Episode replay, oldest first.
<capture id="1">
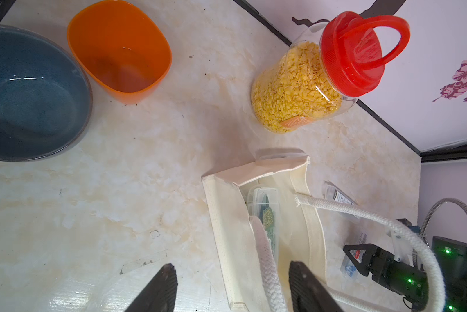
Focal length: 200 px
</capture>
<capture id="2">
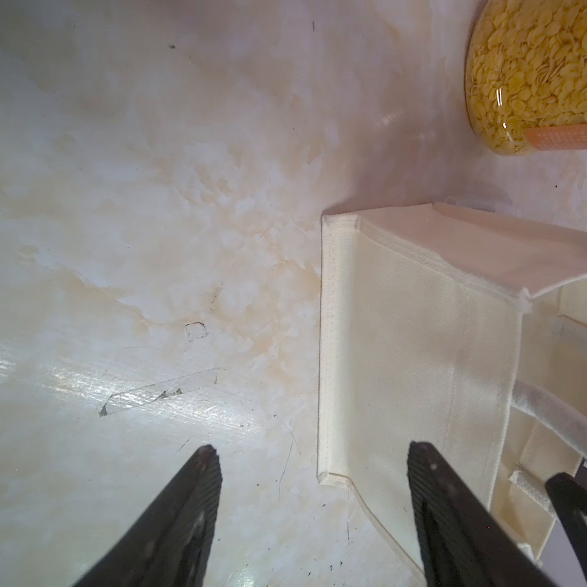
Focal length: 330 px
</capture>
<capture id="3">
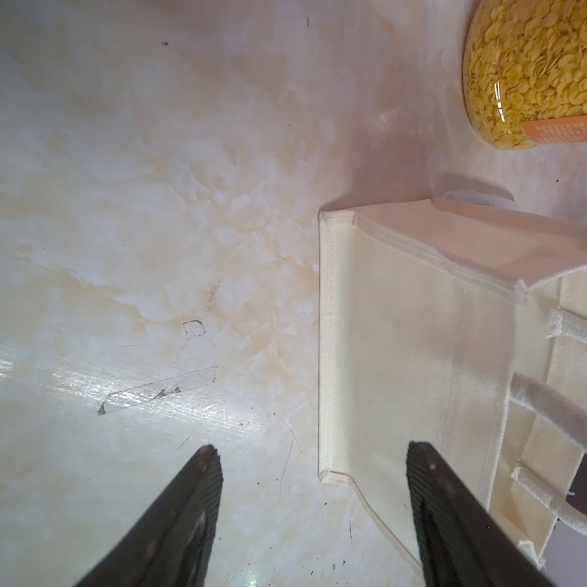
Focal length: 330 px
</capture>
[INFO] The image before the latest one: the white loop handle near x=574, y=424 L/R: right
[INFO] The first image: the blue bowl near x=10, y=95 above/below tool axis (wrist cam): up 0.051 meters
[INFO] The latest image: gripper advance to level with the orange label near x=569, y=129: 0.213 meters
